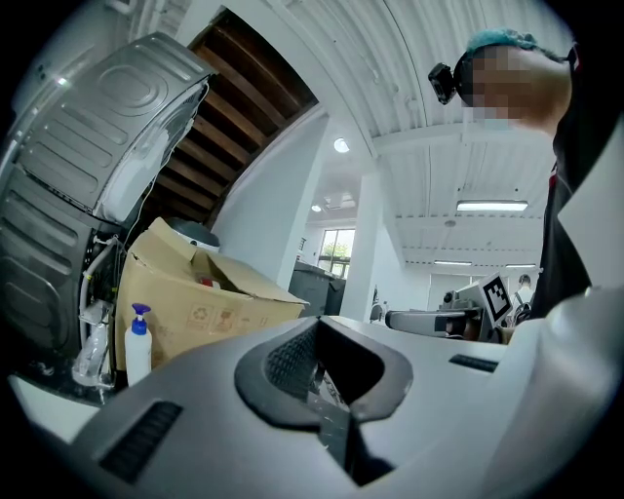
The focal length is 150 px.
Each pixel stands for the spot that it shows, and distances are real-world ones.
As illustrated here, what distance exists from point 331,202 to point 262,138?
2.058 metres

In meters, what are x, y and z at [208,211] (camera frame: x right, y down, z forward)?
(-1.438, -0.500, 1.738)

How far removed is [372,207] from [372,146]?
2.280ft

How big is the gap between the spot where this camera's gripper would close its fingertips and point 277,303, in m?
0.367

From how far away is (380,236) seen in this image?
153.1 cm

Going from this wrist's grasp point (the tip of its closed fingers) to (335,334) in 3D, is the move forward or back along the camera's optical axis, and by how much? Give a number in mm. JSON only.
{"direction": "back", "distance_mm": 23}

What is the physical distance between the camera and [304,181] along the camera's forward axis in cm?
92.5

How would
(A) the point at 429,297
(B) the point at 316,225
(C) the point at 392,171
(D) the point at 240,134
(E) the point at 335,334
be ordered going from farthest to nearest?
(A) the point at 429,297 > (B) the point at 316,225 > (C) the point at 392,171 > (D) the point at 240,134 > (E) the point at 335,334

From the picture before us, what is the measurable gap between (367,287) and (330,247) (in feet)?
7.980

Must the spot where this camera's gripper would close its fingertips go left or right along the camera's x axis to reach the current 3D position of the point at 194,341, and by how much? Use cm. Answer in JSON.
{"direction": "left", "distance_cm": 29.5}

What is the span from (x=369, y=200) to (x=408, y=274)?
4504 millimetres

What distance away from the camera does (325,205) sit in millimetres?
3237

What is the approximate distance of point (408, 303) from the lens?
454.7 cm

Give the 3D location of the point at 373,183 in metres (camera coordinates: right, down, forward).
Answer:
(0.742, -0.786, 1.656)

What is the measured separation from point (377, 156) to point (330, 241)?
2411mm

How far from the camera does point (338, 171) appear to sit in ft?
7.357

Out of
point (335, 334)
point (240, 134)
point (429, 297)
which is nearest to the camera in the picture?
point (335, 334)

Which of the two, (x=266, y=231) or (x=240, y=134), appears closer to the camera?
(x=266, y=231)

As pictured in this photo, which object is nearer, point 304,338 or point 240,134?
point 304,338

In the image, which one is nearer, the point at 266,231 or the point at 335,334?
the point at 335,334

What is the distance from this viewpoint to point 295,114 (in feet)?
3.855

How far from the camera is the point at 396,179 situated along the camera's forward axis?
6.620ft

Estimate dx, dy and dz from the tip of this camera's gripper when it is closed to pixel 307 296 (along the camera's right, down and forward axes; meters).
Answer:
(-0.052, 0.320, 0.971)

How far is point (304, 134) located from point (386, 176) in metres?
1.378

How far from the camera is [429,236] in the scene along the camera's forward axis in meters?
3.287

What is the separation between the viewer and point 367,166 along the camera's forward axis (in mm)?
1612

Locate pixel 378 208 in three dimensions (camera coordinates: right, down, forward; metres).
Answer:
(0.730, -0.442, 1.542)
